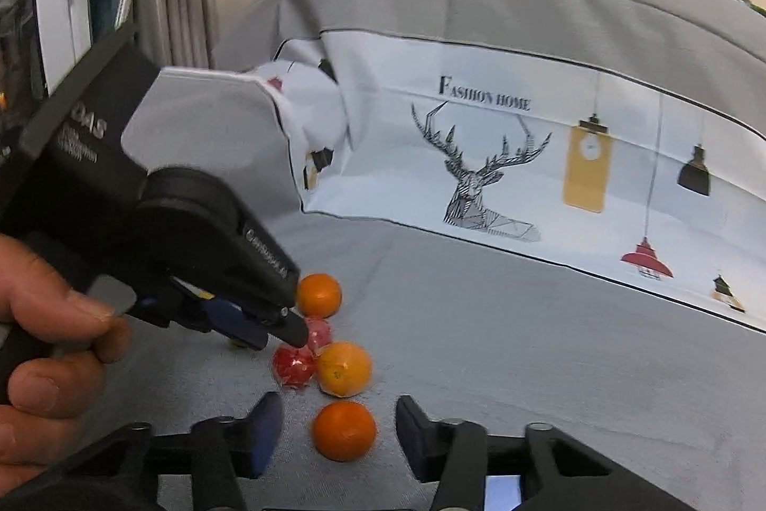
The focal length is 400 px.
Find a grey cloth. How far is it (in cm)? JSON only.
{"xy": [500, 340], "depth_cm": 31.7}
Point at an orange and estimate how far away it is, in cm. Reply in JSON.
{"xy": [344, 431], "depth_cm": 23.1}
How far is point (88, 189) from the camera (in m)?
0.102
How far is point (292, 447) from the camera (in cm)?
24.7
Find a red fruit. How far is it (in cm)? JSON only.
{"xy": [295, 367], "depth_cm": 27.3}
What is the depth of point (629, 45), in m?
0.329
